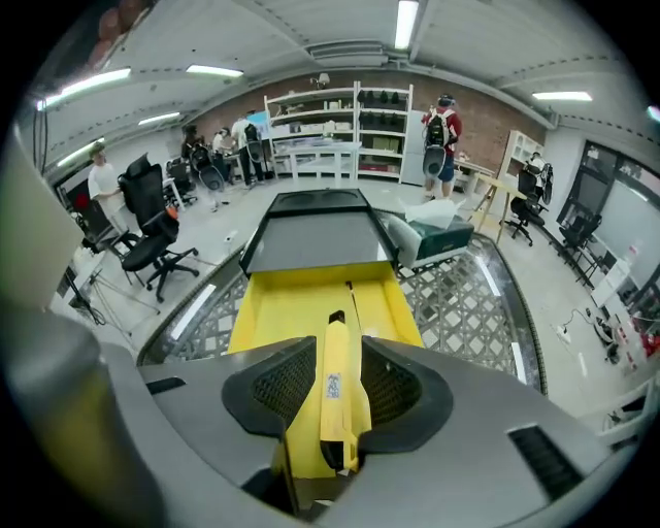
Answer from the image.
* **the yellow utility knife located at 335,388 distance from viewpoint (centimeters):** 12
* **depth of the open yellow box located at 299,309 (centimeters):** 21
* **the point at 325,150 distance from viewpoint (centimeters):** 130
* **the open yellow box located at 299,309 / the yellow utility knife located at 335,388 distance (centimeters):** 11
* **the point at 320,134 distance from lens (centimeters):** 275
* **the point at 330,241–the point at 320,134 distance (centimeters):** 370
* **the point at 409,137 distance from lens (centimeters):** 237
* **the point at 343,301 depth value (centimeters):** 22
